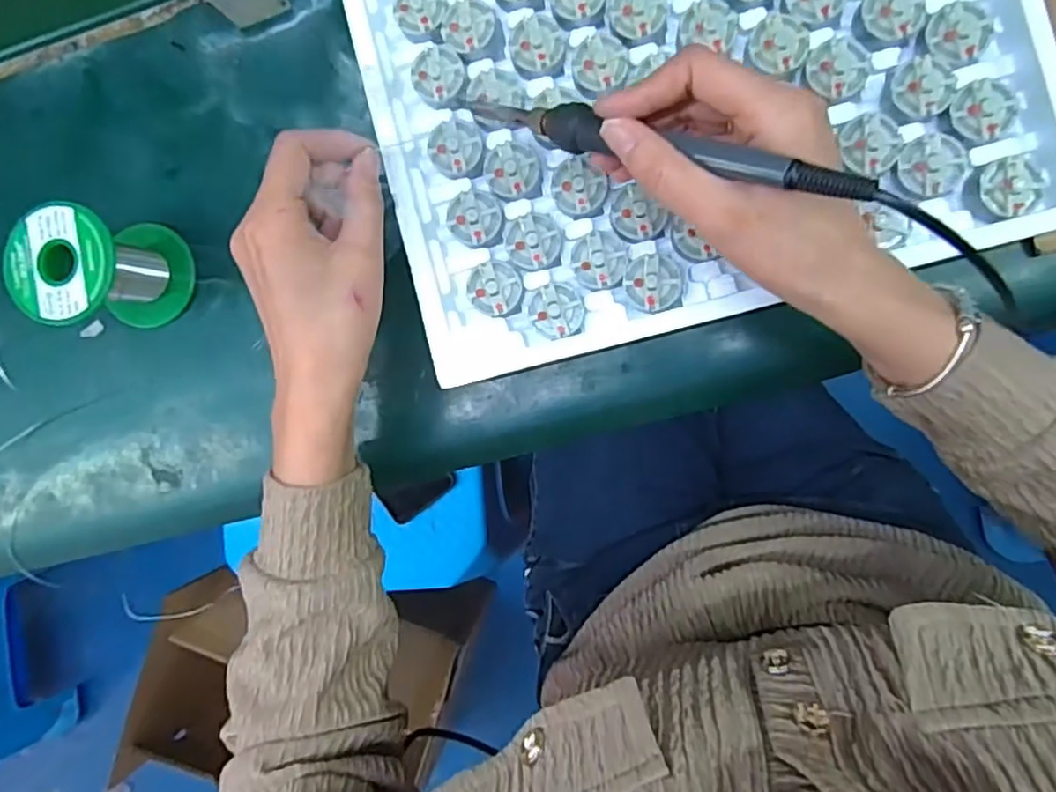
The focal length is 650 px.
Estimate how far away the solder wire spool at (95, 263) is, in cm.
40.5
